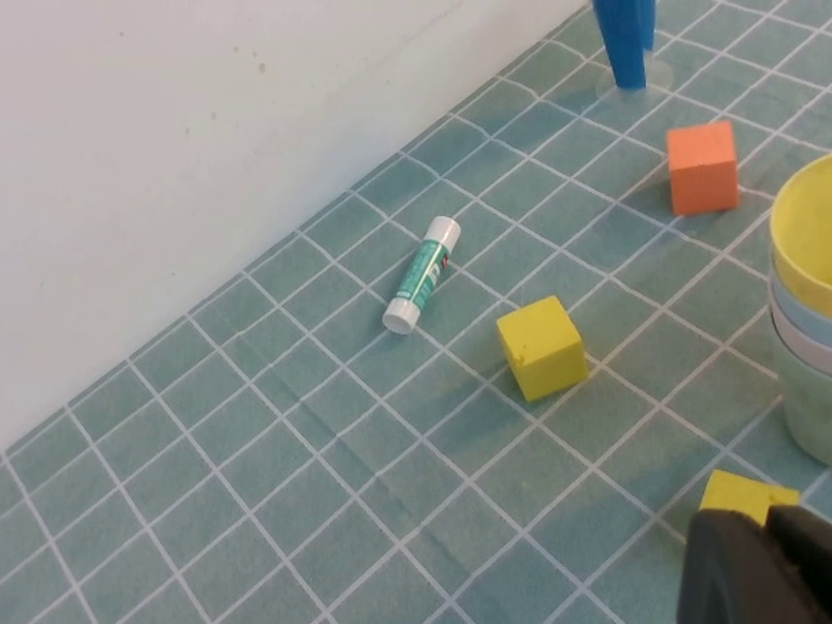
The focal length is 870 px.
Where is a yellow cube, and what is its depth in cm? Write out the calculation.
Location: (542, 342)
Opposite edges: (526, 306), (560, 389)
Size in the image = sqrt((560 - 526)^2 + (389 - 306)^2) = 90 px
True size: about 4.8 cm
Depth = focal length * true size / size in the image = 870 * 4.8 / 90 = 46.4 cm
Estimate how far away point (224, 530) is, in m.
0.473
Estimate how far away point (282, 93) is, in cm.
55.9
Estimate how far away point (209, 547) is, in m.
0.469
